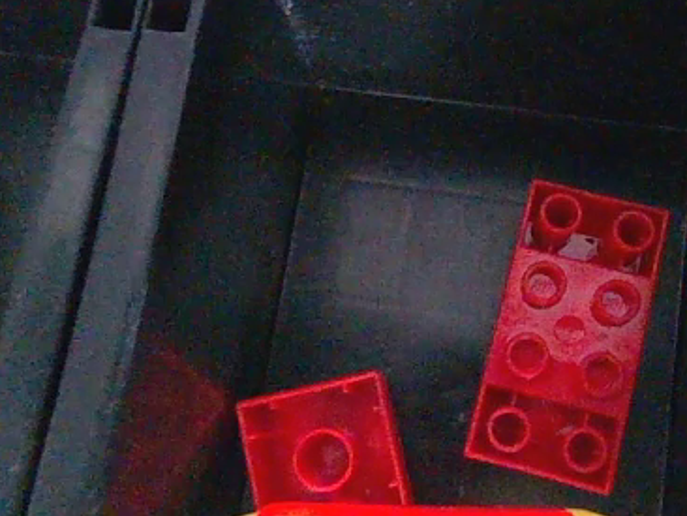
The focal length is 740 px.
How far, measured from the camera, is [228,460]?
0.160 metres

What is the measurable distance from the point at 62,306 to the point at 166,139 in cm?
3.0

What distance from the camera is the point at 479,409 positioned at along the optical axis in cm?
15.5

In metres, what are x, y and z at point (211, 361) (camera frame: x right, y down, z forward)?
(-0.025, 0.020, 0.144)

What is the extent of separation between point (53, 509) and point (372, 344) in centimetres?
8.9

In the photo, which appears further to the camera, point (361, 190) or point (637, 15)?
point (361, 190)

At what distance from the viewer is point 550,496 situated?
0.166 metres

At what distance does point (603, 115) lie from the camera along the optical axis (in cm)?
18.0

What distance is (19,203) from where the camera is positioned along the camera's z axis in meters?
0.204

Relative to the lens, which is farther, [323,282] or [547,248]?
[323,282]

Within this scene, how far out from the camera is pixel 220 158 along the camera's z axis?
0.446ft

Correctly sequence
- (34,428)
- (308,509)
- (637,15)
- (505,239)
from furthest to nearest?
(505,239) → (637,15) → (34,428) → (308,509)

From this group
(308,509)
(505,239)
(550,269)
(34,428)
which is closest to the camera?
(308,509)

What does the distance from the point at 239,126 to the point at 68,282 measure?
0.150ft

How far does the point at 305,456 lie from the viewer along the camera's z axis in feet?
0.516

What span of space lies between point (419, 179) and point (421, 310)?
34mm

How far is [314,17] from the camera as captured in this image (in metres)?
0.161

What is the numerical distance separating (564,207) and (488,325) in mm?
35

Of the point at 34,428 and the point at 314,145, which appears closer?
the point at 34,428

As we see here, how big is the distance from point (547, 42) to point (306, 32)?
0.053m

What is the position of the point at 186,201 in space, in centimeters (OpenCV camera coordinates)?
(-2.5, -0.9, 12.4)

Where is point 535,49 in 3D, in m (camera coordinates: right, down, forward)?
(0.042, -0.045, 0.157)

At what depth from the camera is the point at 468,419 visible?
17.3 cm
